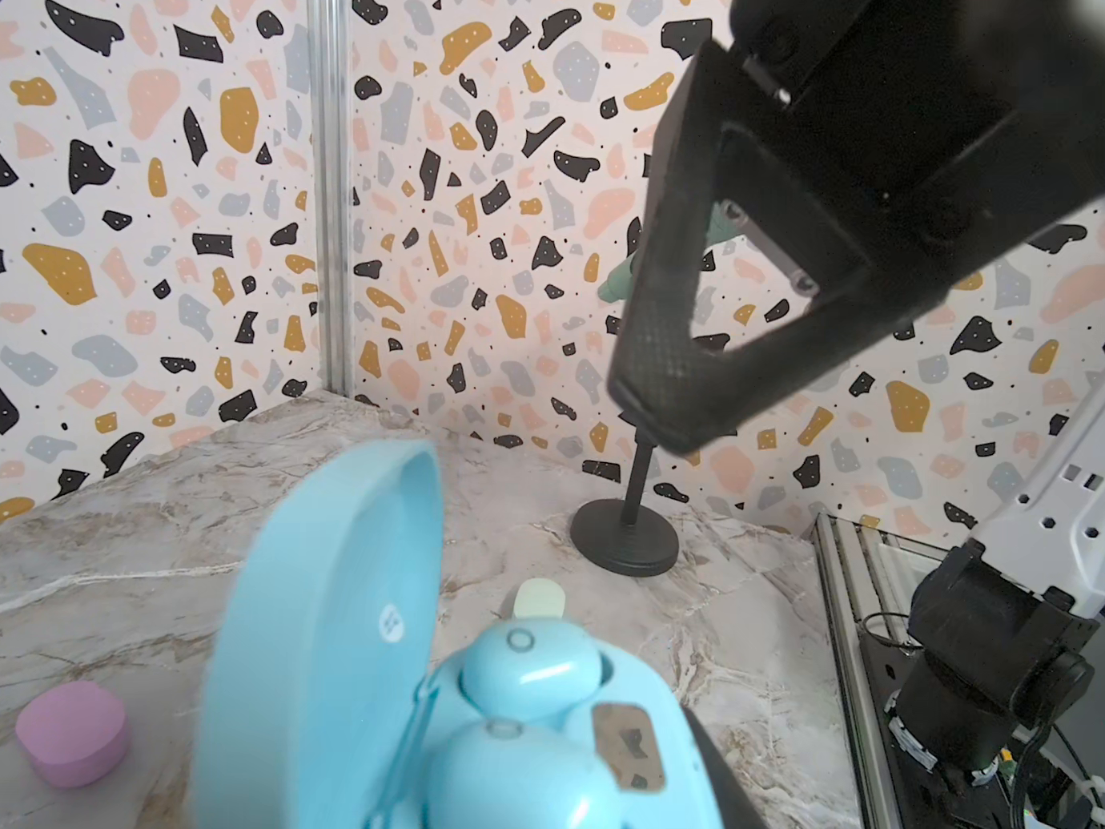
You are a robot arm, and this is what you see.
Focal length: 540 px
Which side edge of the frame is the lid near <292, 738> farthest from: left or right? Right
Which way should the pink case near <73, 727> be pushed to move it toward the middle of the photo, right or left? Right
